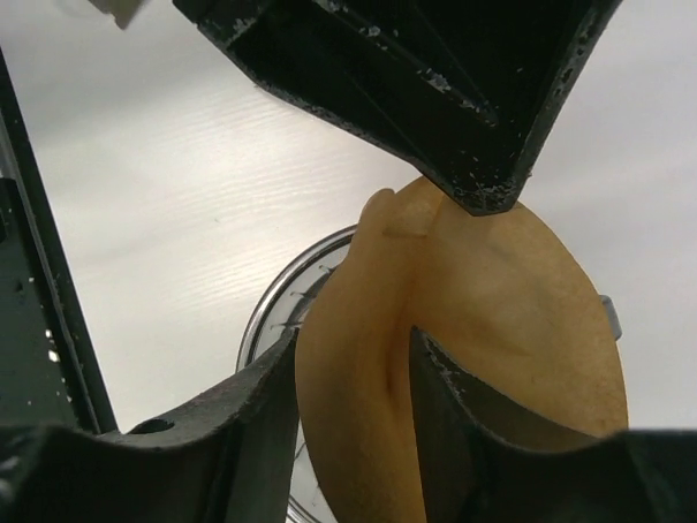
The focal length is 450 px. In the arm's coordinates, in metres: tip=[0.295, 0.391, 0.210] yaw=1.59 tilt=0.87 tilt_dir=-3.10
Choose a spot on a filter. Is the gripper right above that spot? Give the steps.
Filter: at (507, 300)
Spot straight below the gripper: (367, 305)
Offset right in the image ≈ 0.047 m
Offset up in the image ≈ 0.015 m
Image right, in the arm's axes = (cos(yaw), sin(yaw)) = (cos(1.59), sin(1.59)) = (-0.019, 1.000)
Image up, in the arm's axes = (-sin(yaw), cos(yaw)) = (-1.000, -0.019)
Move = offset right × image right + offset up × image up = 0.047 × (-0.019, 1.000) + 0.015 × (-1.000, -0.019) = (-0.016, 0.047) m
Goal = tip + move = (0.295, 0.391) + (-0.016, 0.047) = (0.279, 0.438) m
Length of the move = √((-0.016)² + 0.047²) = 0.050 m
Lined up (within 0.02 m)? 0.050 ≥ 0.02, so no
